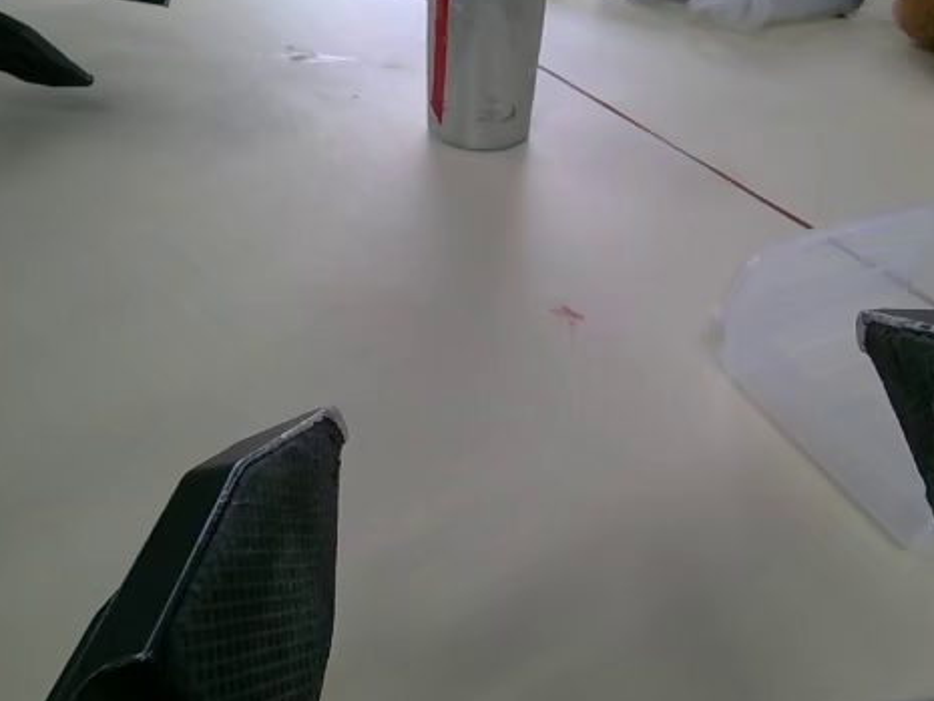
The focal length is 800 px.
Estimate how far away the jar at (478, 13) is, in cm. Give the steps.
True size ~ 5.0 cm
Edge pixels: (426, 13), (545, 13)
Size in the image = 545 - 426 = 119 px
Depth = focal length * true size / size in the image = 800 * 5.0 / 119 = 33.6 cm
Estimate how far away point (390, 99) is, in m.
0.398
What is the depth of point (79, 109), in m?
0.332
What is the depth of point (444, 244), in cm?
30.1
